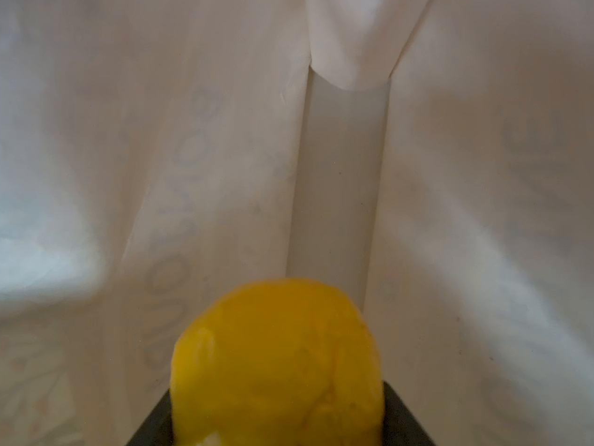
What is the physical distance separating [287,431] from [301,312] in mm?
26

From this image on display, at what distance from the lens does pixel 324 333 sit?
84 millimetres

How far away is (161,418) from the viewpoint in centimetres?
7.8

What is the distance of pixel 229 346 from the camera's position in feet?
0.258

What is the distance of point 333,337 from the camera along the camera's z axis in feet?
0.276

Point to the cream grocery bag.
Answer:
[24,146]

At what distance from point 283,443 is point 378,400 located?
0.026 m

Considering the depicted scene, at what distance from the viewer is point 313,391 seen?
0.076m

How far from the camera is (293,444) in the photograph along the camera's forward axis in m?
0.074

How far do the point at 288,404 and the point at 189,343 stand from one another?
0.097 ft

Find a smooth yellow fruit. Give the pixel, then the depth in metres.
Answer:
(274, 341), 0.079 metres

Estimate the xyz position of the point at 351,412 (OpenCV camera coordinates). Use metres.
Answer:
(0.013, 0.043, 0.078)

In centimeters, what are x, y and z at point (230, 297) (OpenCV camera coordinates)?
(-2.0, 2.0, 9.0)

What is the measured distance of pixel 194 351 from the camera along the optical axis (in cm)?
8.1

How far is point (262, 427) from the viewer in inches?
2.89
